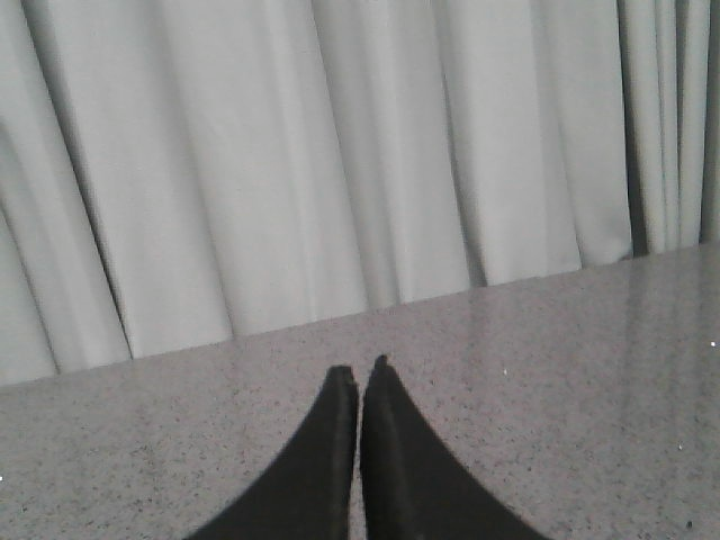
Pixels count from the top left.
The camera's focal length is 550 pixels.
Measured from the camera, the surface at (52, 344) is 22.5 inches away.
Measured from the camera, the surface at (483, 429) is 16.1 inches away.
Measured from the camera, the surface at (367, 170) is 24.7 inches away.
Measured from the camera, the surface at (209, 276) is 23.5 inches away.
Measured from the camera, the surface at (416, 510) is 2.6 inches away.
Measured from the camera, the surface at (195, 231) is 22.8 inches away.
